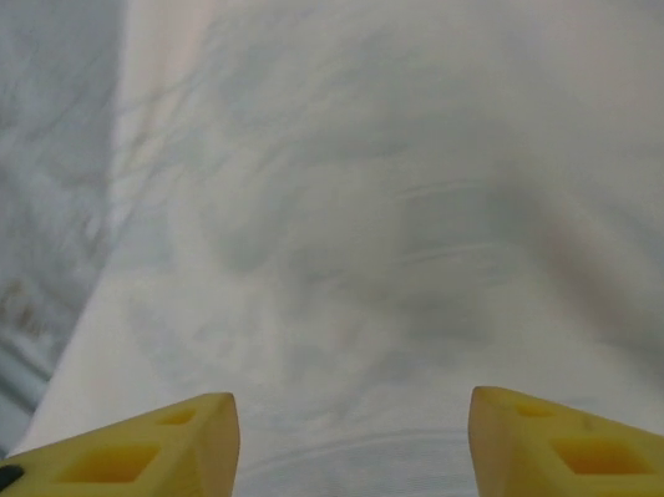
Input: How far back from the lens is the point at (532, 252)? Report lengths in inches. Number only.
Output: 5
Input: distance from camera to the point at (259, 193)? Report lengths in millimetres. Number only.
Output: 149
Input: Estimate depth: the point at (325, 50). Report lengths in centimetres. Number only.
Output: 13
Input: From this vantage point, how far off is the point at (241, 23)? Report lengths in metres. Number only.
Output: 0.14
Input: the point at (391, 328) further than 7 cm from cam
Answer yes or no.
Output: Yes.
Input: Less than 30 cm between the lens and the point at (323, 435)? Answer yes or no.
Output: Yes.
